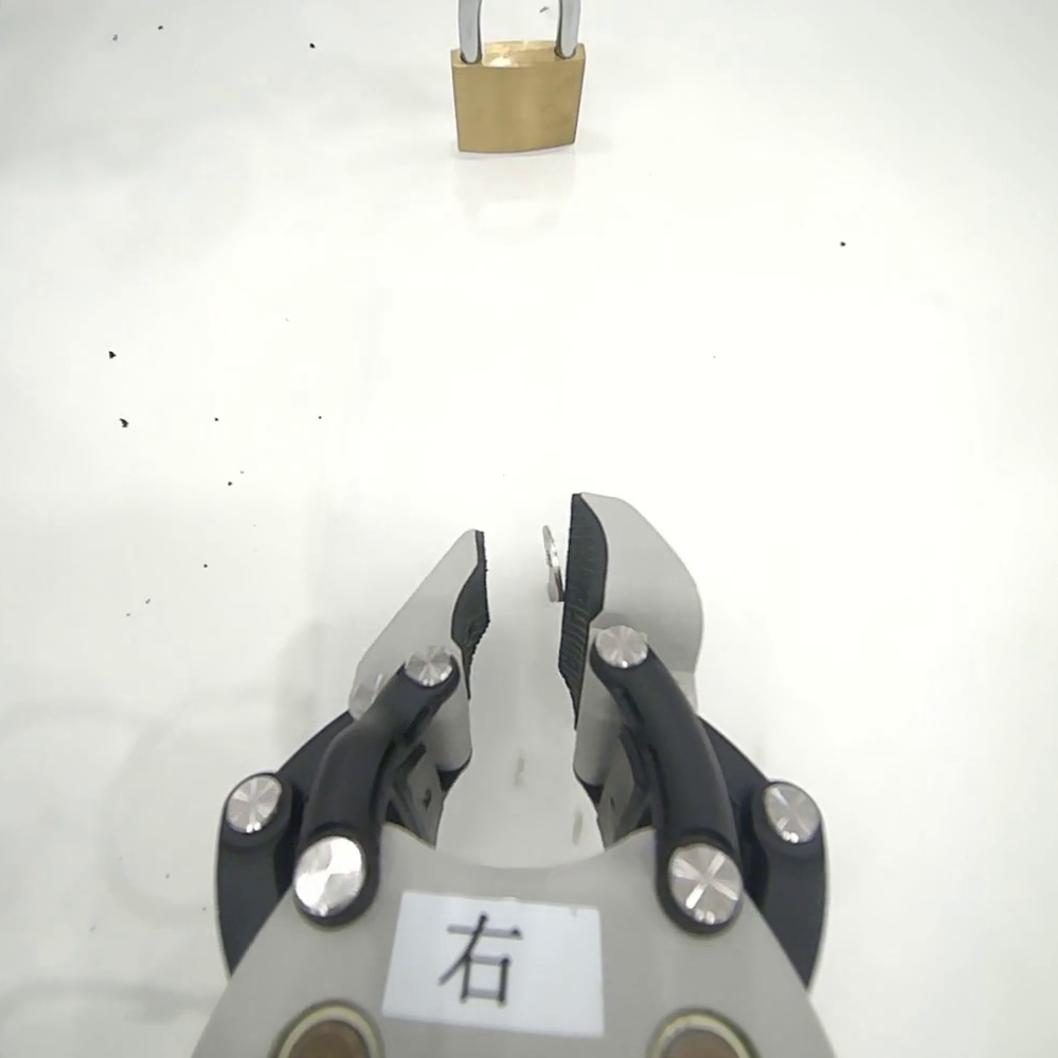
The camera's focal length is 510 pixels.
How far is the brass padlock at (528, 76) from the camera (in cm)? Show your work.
Actual size ≈ 4.4 cm
Edges: (452, 76), (583, 76)
Size in the image = 583 - 452 = 131 px
Depth = focal length × actual size / size in the image = 510 × 4.4 / 131 = 17.1 cm
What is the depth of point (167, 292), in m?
0.173
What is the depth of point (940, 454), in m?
0.158
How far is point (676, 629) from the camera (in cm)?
9.6
